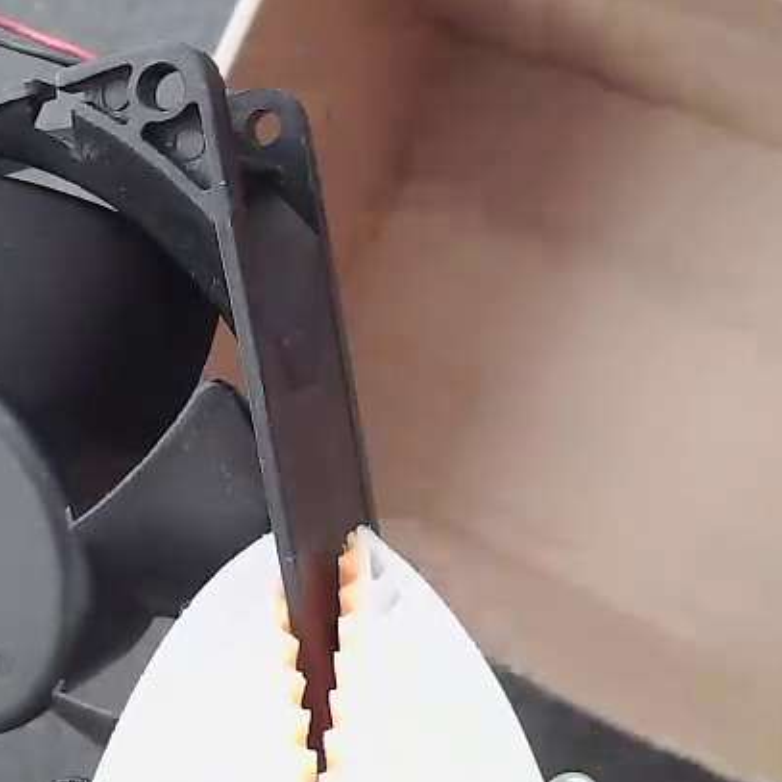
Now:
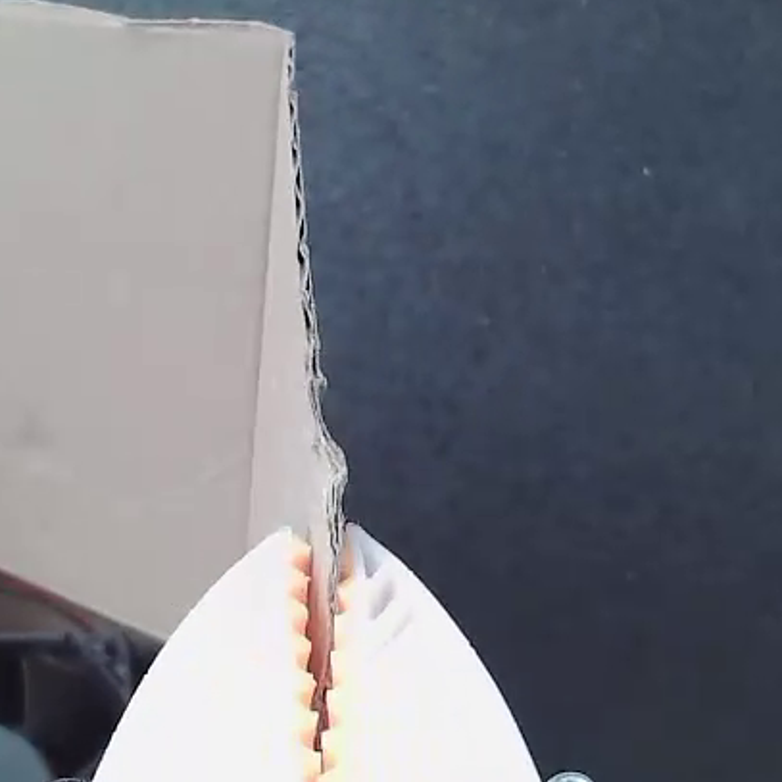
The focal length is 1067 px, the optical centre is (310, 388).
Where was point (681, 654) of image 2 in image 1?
out of view
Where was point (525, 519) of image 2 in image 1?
out of view
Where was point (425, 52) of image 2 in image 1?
out of view
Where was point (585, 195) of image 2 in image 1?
out of view
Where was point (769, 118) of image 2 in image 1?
out of view
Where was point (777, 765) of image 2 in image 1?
out of view
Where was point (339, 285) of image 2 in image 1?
out of view
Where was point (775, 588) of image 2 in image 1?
out of view
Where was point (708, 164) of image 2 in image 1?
out of view
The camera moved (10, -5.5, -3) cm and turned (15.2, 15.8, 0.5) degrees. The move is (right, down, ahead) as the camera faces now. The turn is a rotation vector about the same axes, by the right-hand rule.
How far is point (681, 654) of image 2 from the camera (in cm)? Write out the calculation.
Same point in image 1: out of view, so can't triangulate
Depth ~ 28.0 cm
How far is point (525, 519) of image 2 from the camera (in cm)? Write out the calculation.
Same point in image 1: out of view, so can't triangulate
Depth ~ 30.3 cm
